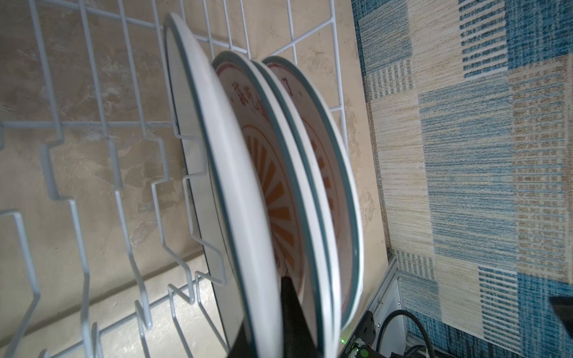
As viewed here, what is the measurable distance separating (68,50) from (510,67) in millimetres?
647

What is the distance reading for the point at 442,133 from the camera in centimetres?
49.2

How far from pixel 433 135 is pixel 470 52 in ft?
0.54

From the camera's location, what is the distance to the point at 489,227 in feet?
1.60

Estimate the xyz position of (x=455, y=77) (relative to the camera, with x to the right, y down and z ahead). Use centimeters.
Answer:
(36.0, -20.4, 45.0)

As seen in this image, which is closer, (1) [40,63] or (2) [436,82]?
(1) [40,63]

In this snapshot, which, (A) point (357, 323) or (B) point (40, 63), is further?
(A) point (357, 323)

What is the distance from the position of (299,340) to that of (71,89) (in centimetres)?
22.5

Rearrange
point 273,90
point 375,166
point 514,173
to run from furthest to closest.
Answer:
point 375,166 → point 514,173 → point 273,90

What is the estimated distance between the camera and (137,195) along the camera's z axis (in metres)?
0.18

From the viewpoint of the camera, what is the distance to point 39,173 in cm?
13.8

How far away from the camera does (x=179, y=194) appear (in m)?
0.21

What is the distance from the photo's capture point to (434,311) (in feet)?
2.08

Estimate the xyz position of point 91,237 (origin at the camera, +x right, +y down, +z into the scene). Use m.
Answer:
(-0.162, 0.045, 0.159)

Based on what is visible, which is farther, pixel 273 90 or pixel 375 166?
pixel 375 166

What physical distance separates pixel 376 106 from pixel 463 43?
0.20 metres

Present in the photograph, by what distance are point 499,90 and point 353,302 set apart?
0.54 m

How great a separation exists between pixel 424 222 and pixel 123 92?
68.3cm

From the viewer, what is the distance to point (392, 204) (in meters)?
0.62

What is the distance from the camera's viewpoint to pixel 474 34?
1.359 ft

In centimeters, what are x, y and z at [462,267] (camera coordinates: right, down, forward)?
(44.6, 21.1, 55.0)

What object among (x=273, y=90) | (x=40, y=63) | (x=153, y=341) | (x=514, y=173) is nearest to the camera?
(x=273, y=90)

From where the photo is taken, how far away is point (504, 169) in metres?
0.44
